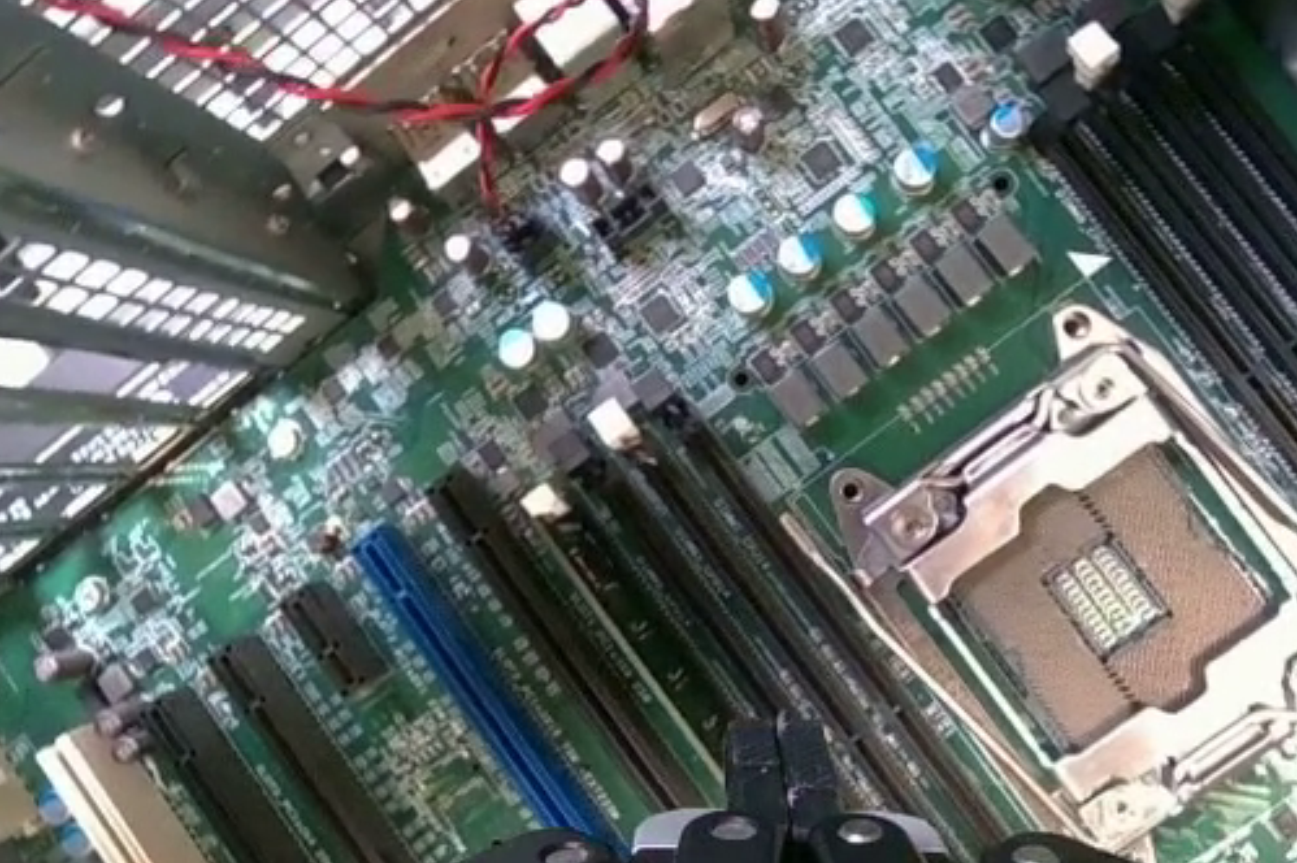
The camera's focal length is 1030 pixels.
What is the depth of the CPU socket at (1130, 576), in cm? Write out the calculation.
Real size: about 7.1 cm
Edges: (984, 711), (1252, 465)
Apparent size = sqrt((1252 - 984)^2 + (711 - 465)^2) = 364 px
Distance = focal length * real size / apparent size = 1030 * 7.1 / 364 = 20.1 cm
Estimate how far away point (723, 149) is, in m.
0.215
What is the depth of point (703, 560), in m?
0.211
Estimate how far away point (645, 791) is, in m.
0.207
